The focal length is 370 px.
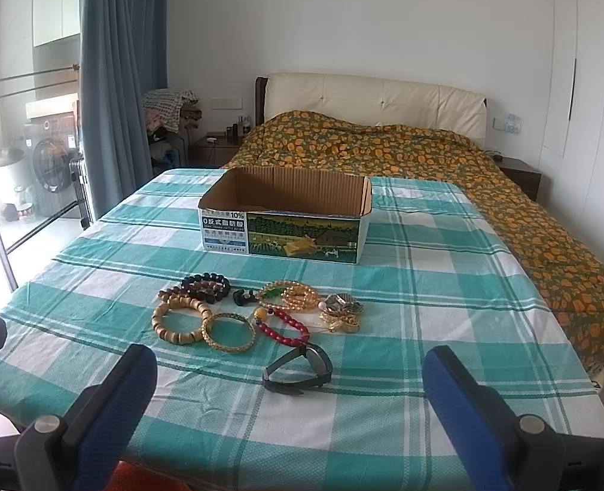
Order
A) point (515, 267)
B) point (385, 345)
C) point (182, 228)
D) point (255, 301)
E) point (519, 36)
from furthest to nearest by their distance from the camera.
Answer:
point (519, 36)
point (182, 228)
point (515, 267)
point (255, 301)
point (385, 345)

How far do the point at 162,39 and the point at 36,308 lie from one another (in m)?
2.748

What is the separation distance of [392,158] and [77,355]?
7.014 ft

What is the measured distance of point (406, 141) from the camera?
231.4 cm

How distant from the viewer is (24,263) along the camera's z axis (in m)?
1.669

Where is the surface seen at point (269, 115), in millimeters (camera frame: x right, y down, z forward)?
(-234, -956, 2574)

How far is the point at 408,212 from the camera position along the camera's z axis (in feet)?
2.629

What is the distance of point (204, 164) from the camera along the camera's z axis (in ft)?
8.893

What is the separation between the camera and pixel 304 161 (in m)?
2.145

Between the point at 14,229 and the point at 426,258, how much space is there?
302.5 centimetres

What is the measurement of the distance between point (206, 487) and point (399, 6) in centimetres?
289.0

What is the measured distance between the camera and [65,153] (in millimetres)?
2106

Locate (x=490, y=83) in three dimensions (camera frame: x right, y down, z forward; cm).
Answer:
(147.9, -125.0, 238.7)

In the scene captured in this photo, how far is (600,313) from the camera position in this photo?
0.895 meters

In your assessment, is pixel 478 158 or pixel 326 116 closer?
pixel 478 158

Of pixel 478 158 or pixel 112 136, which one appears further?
pixel 478 158

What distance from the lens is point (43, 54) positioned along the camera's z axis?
6.929 ft

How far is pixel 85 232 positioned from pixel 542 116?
3.185 meters

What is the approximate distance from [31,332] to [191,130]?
2556 mm

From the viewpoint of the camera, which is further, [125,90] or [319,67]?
[319,67]

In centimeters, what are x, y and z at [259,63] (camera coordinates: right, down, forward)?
(-31.5, -138.1, 253.9)

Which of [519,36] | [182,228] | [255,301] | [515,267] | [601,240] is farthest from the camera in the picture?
[519,36]

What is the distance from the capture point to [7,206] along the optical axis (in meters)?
2.387
